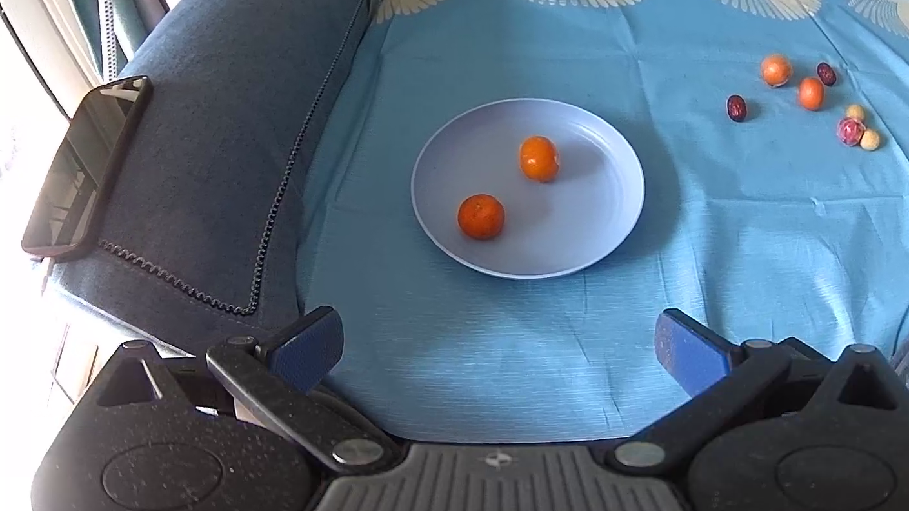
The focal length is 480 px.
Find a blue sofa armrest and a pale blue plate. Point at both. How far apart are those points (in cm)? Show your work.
Blue sofa armrest: at (213, 127), depth ≈ 31.7 cm
Pale blue plate: at (600, 243), depth ≈ 37.9 cm
Difference in the image plane ≈ 31.3 cm
Depth difference = 37.9 - 31.7 = 6.2 cm
Distance = sqrt(difference in the image plane^2 + depth difference^2) = sqrt(31.3^2 + 6.2^2) = 31.9 cm
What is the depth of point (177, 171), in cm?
28.1
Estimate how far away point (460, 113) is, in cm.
48.9
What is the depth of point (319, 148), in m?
0.467
